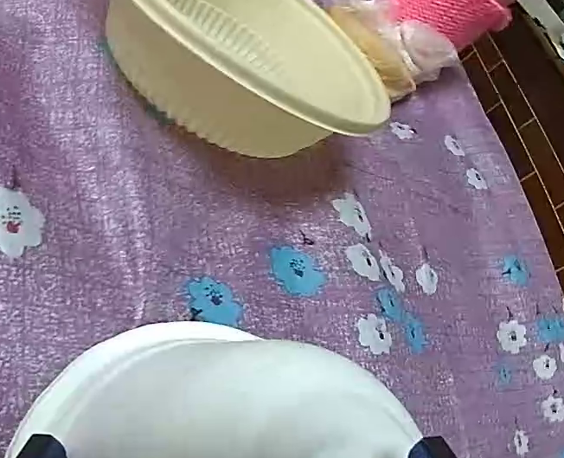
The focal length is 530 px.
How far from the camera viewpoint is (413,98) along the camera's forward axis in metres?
0.410

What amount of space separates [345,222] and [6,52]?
0.168m

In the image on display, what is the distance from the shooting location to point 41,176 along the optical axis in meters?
0.162

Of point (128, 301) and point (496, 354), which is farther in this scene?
point (496, 354)

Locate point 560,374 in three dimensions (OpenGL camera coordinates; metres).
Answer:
(0.203, -0.098, -0.336)

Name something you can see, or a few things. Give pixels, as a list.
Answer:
- cream bowl (233, 51)

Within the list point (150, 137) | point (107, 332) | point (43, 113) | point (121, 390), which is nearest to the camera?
point (121, 390)

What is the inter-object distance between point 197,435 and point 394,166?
0.253m

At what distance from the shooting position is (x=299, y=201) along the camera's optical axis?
245 millimetres

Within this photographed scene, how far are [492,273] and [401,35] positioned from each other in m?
0.187

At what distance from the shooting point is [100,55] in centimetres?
20.4

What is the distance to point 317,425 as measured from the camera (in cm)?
11.3

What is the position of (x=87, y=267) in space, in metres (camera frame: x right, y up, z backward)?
(-0.061, -0.011, -0.159)

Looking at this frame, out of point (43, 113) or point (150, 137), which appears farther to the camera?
point (150, 137)

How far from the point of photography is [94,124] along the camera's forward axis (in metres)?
0.186

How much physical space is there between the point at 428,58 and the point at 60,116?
29.0cm

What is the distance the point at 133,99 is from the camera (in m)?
0.203

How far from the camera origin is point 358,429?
0.387ft
